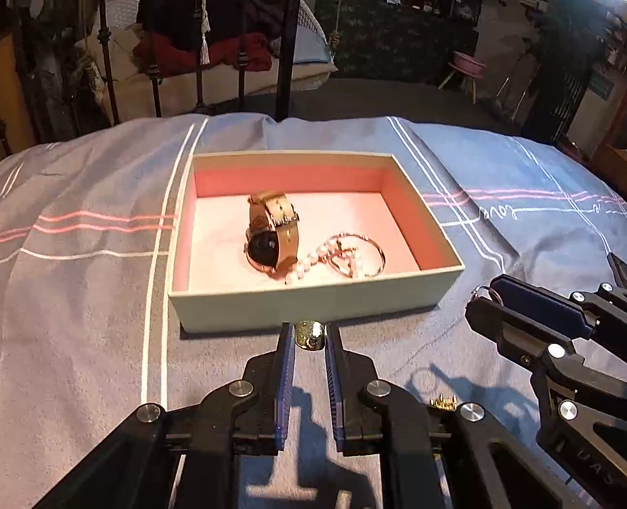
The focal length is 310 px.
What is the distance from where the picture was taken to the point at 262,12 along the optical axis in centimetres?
108.7

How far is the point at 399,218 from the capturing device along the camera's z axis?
11.34 inches

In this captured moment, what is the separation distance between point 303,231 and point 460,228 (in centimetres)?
17.2

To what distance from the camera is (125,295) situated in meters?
0.196

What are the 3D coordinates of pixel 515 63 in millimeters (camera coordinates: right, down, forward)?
(1916, -1805, 1987)

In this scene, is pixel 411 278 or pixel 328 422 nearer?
pixel 328 422

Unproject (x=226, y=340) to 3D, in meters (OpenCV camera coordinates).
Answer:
(-0.058, 0.057, 0.191)

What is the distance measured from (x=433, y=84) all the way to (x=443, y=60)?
0.926ft

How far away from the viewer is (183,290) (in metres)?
0.192

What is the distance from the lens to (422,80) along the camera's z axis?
7.813 feet

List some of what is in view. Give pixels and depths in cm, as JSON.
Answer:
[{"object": "bed", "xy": [63, 291], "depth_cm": 18.1}, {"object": "black iron bedframe", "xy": [291, 18], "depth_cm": 59.3}]

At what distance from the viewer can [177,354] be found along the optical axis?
17.7cm

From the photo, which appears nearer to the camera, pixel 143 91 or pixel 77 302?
pixel 77 302

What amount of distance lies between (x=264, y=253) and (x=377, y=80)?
2.579 metres

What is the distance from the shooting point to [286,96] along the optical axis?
0.761 metres

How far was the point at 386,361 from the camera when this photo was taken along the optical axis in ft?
0.637

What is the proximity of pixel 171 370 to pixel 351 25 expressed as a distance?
8.114 ft

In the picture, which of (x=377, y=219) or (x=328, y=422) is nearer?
(x=328, y=422)
